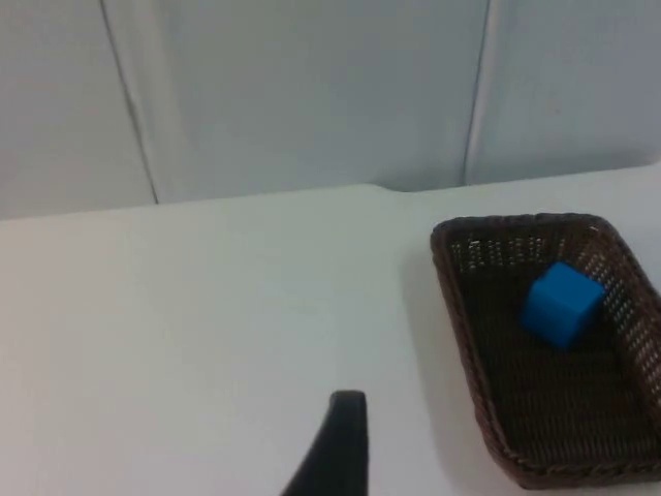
point (176, 67) further from lens than the large blue cube at pixel (561, 303)
Yes or no?
Answer: Yes
Checking: how far is the large blue cube at pixel (561, 303) from the dark brown woven rectangular basket at pixel (470, 340), in centimetres? A rough figure will do.
Answer: I get 10 cm.
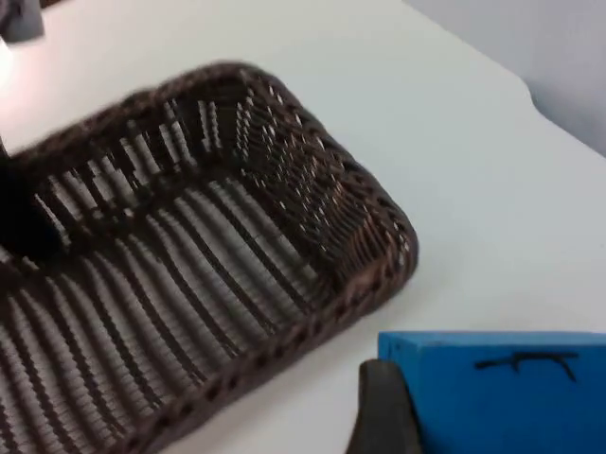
the large blue block at pixel (502, 388) further from lens than the basket at pixel (219, 274)
Yes or no?
Answer: No
Checking: how far is the basket at pixel (219, 274) from the large blue block at pixel (502, 388), in centimetres? A rough figure will do.
Answer: I get 44 cm.
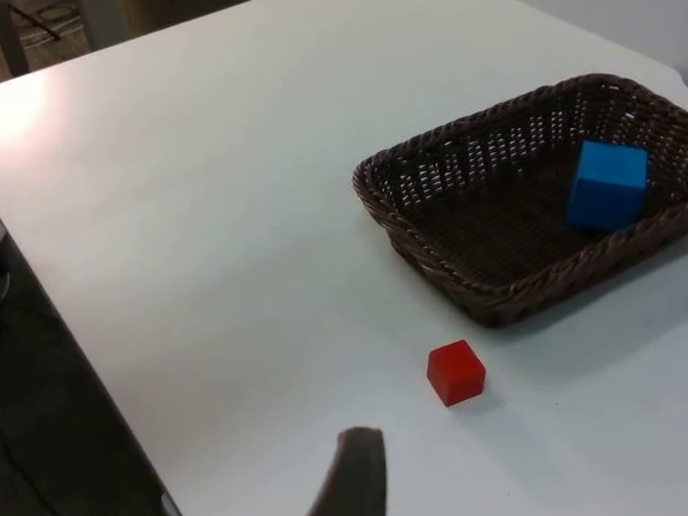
the red cube at pixel (456, 371) further from lens than point (499, 143)
Yes or no?
Answer: No
Checking: how far is the basket at pixel (457, 273) from the red cube at pixel (456, 371), in centimetres? A rough figure will do.
Answer: I get 7 cm.
